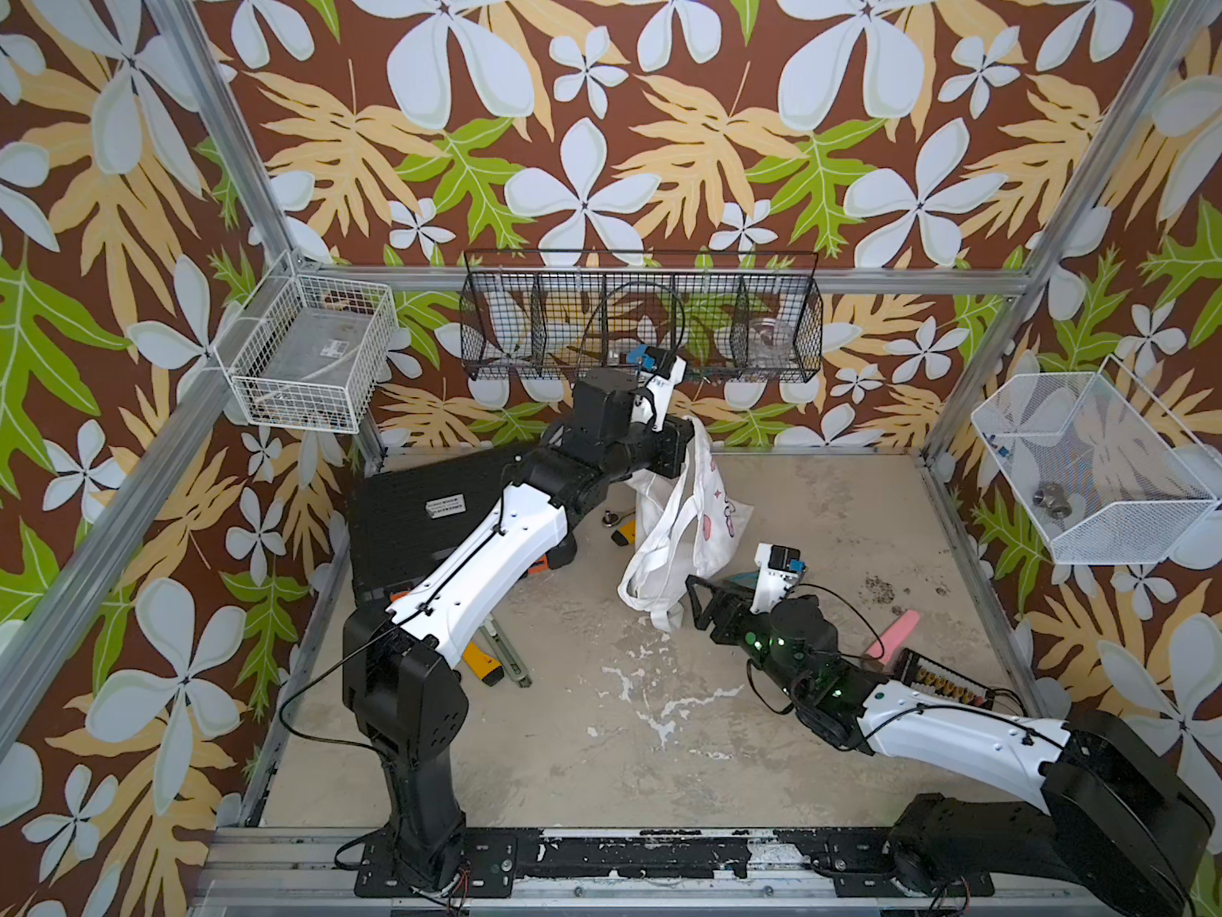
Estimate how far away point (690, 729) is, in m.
0.87
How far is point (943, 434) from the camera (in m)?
1.22
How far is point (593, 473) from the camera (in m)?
0.59
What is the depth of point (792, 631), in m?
0.62
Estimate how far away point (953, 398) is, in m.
1.16
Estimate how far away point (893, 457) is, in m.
1.26
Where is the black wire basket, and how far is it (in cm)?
(716, 317), 99.3 cm
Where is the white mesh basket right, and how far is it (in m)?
(1097, 464), 0.829 m
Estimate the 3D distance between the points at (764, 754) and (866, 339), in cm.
73.8
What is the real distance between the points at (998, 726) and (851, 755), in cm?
38.6
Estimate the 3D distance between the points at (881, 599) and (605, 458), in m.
0.63
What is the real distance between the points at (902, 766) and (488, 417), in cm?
95.7
